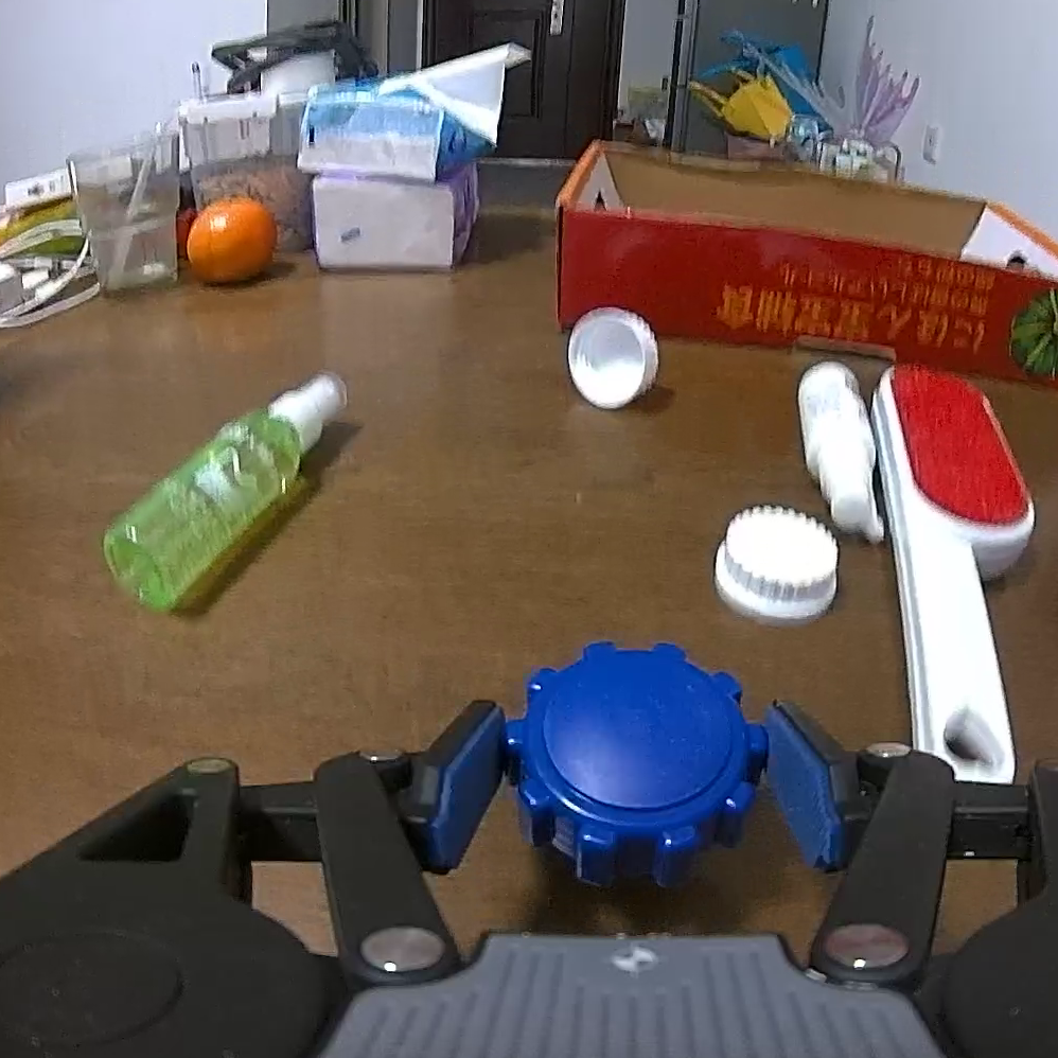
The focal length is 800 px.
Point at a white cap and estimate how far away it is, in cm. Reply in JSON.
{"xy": [615, 350], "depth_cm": 35.9}
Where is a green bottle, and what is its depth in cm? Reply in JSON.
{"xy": [191, 522], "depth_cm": 23.5}
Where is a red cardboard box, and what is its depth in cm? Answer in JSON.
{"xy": [715, 249], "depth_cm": 40.5}
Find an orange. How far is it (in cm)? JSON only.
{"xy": [231, 240], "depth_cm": 46.5}
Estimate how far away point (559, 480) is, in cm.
31.5
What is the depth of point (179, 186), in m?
0.52
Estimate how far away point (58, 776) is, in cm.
17.6
